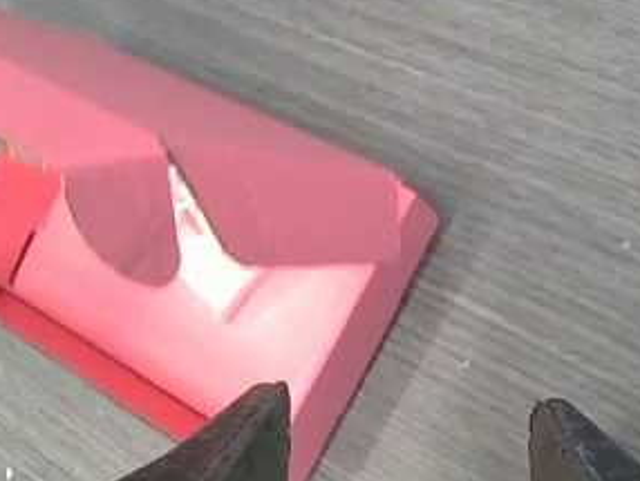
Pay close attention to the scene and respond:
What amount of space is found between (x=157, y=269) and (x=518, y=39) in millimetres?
135

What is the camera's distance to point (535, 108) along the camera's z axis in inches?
8.93

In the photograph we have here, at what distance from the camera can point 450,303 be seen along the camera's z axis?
22.2 cm

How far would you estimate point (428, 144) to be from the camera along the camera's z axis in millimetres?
238

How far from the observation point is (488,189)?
0.743 ft

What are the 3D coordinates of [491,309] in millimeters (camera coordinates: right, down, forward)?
(43, 17, 217)

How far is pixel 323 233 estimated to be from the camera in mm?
177

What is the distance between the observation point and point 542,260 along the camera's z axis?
0.704ft

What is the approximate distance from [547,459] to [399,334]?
0.347 feet

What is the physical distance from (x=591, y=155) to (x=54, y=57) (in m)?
0.13

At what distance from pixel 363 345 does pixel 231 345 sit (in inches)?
1.72

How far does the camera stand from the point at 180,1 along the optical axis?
0.953 feet

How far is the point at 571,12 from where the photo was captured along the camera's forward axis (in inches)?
9.06

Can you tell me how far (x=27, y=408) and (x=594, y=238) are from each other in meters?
0.17

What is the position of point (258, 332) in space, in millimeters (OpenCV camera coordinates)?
(-16, 25, 242)

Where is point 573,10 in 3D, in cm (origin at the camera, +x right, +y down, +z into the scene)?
(6.7, -6.1, 23.0)

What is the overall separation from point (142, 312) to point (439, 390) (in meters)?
0.09

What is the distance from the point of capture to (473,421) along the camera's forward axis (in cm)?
21.1
